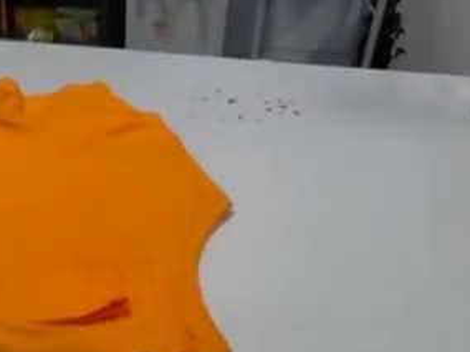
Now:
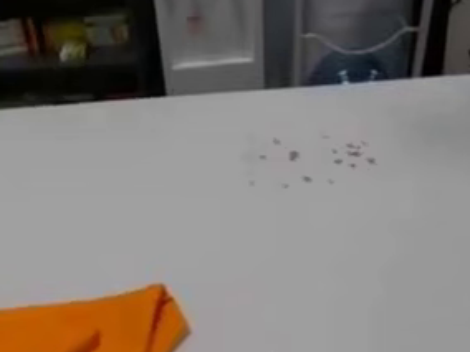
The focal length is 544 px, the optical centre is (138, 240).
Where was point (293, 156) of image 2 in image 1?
[231, 101]
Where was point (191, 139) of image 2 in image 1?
[144, 81]
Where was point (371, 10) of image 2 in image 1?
[321, 50]
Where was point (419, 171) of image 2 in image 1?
[335, 124]
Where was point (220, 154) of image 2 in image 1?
[169, 93]
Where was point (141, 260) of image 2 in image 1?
hidden
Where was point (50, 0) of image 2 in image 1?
out of view
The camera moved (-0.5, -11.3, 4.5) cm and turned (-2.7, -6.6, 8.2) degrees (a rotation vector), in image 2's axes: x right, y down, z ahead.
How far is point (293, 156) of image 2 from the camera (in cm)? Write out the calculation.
In image 1: (231, 101)
Lens distortion: small
Corrected for the turn = (231, 101) rotated by (2.7, 6.6, -8.2) degrees = (275, 53)
Disparity in y = 53 − 156 = -103 px
Pixels from centre = 53 − 240 = -187 px
Depth = (focal length × move down − pixels from centre × move ahead) ÷ disparity = (544 × (-11.3) − (-187) × 4.5) ÷ (-103) = (-6147.2 − (-841.5)) ÷ (-103) = -5305.7 ÷ (-103) = 51.5 cm
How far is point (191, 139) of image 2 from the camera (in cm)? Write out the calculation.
In image 1: (144, 81)
Lens distortion: small
Corrected for the turn = (144, 81) rotated by (2.7, 6.6, -8.2) degrees = (182, 48)
Disparity in y = 48 − 139 = -91 px
Pixels from centre = 48 − 240 = -192 px
Depth = (focal length × move down − pixels from centre × move ahead) ÷ disparity = (544 × (-11.3) − (-192) × 4.5) ÷ (-91) = (-6147.2 − (-864)) ÷ (-91) = -5283.2 ÷ (-91) = 58.1 cm
